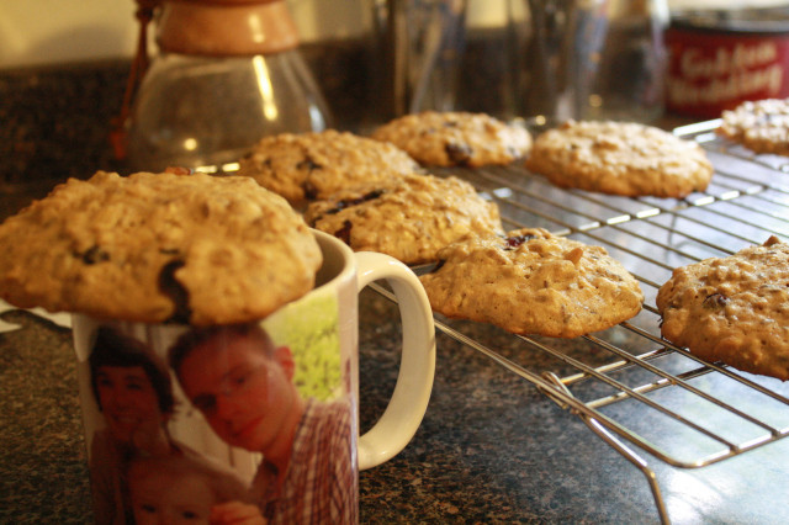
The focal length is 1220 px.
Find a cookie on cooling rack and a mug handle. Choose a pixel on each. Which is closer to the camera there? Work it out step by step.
Cookie on cooling rack: pixel (533, 285), depth ≈ 45.5 cm
Mug handle: pixel (411, 360), depth ≈ 39.4 cm
Comparison: 39.4 < 45.5
Answer: mug handle
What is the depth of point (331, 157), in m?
0.587
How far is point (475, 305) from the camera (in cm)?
45.5
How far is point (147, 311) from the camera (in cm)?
31.9
